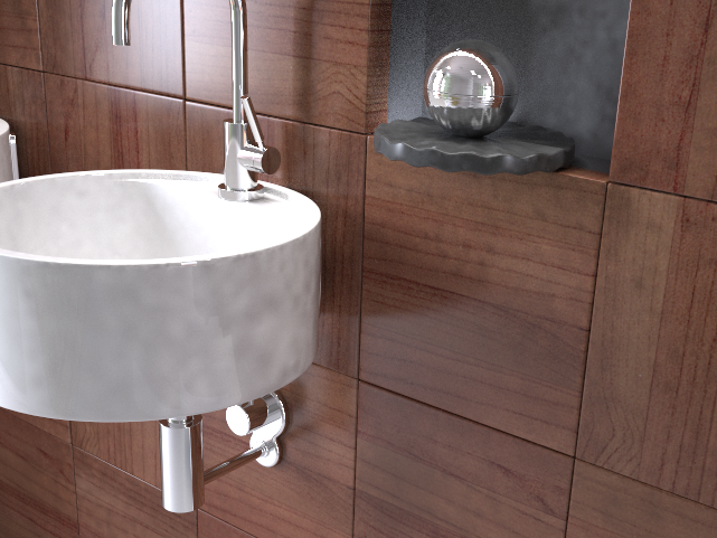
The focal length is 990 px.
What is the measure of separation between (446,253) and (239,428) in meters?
0.42

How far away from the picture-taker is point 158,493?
1629 mm

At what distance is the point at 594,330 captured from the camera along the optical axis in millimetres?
1043

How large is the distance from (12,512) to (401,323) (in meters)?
1.10

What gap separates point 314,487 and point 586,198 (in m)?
0.61

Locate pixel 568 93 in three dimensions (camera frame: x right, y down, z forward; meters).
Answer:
(0.24, -0.20, 1.13)

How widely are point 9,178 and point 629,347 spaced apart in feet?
3.31

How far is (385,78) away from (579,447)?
19.2 inches

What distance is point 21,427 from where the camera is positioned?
6.09 feet

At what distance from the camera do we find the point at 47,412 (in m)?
1.02

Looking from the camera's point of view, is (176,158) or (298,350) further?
(176,158)

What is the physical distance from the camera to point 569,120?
1.14 m

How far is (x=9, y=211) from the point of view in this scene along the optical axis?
1.25 m

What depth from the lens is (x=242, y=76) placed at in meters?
1.22

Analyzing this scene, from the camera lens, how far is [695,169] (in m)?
0.93

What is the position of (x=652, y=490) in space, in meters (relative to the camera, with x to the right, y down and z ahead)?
(0.32, 0.24, 1.04)

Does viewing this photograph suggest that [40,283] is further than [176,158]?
No

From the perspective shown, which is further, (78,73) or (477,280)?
(78,73)

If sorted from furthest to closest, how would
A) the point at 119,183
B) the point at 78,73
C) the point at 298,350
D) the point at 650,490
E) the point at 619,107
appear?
the point at 78,73 → the point at 119,183 → the point at 298,350 → the point at 650,490 → the point at 619,107

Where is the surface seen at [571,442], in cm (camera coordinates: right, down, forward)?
(24, 19, 109)

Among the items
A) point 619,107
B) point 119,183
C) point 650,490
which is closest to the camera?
point 619,107

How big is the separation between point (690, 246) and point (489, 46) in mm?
295

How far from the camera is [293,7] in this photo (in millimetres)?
1217
